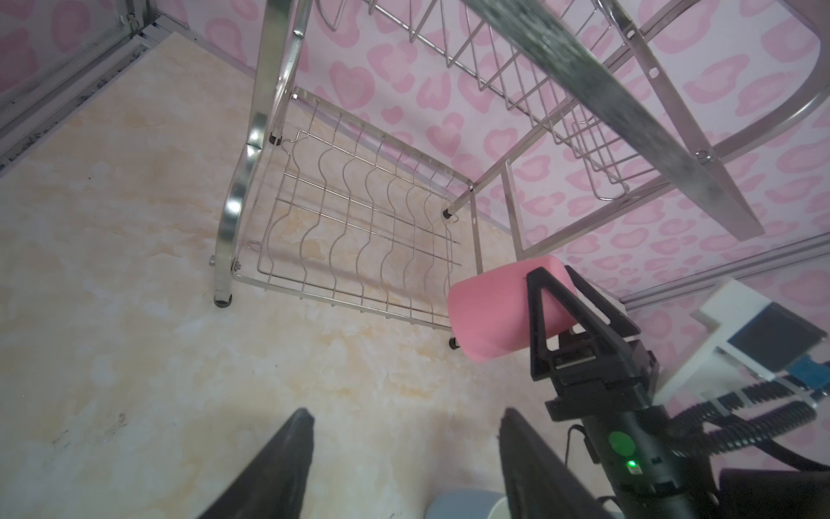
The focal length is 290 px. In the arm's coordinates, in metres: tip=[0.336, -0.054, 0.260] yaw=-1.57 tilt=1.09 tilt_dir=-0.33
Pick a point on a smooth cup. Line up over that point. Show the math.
Smooth cup: at (487, 309)
Where the gripper would land: (263, 437)
Gap right in the picture ≈ 0.143 m
Gap up in the picture ≈ 0.093 m
Picture right, in the arm's axes = (cos(yaw), sin(yaw)) = (cos(-1.57), sin(-1.57)) = (0.001, -1.000)
Picture up, in the arm's axes = (-sin(yaw), cos(yaw)) = (1.000, 0.001)
Move = gap right · picture right + gap up · picture up = 0.143 · (0.001, -1.000) + 0.093 · (1.000, 0.001) = (0.093, -0.143) m
Target = tip + move = (0.336, -0.054) + (0.093, -0.143) = (0.429, -0.197) m
Length of the move = √(0.093² + (-0.143)²) = 0.171 m
Lined up already (within 0.02 m)? 0.171 ≥ 0.02, so no
